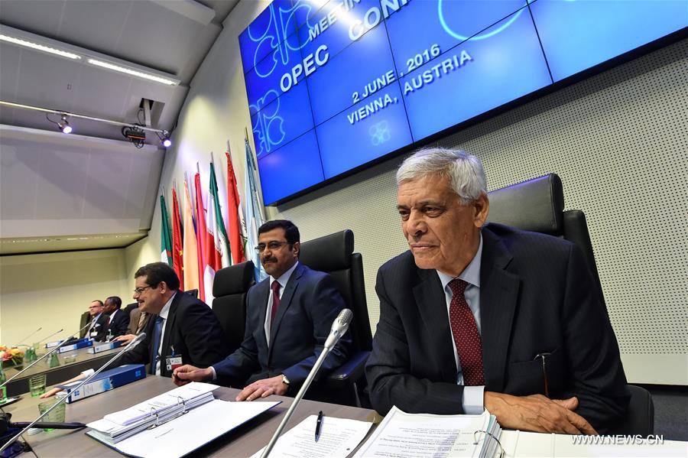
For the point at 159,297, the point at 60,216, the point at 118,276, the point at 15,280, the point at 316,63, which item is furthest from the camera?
the point at 118,276

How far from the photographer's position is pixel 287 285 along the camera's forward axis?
1.96 meters

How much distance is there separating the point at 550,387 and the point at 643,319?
5.33 feet

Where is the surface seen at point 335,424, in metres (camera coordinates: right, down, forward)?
(-0.02, 0.48, 0.83)

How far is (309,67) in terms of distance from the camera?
3.51 m

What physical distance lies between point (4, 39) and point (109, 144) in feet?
6.75

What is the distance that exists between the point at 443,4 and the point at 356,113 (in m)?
1.06

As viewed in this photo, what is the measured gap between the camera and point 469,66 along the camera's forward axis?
8.00 feet

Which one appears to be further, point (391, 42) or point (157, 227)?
point (157, 227)

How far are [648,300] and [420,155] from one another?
1.87 metres

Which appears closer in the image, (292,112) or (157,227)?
(292,112)

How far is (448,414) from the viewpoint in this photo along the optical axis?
2.65 ft

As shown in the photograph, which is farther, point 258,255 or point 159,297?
point 258,255

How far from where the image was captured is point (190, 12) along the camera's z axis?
500cm

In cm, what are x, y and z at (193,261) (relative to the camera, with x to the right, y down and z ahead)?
(-239, 52, 536)

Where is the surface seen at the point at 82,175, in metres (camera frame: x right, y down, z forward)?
(-4.90, -1.00, 6.29)

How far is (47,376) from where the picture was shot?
2.62m

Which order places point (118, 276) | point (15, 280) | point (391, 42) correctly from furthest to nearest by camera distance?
point (118, 276) > point (15, 280) > point (391, 42)

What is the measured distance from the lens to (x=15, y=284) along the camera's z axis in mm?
7977

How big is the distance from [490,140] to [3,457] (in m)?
2.90

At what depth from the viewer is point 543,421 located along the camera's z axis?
2.37 feet

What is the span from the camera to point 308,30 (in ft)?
11.6

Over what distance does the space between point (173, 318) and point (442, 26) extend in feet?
9.43
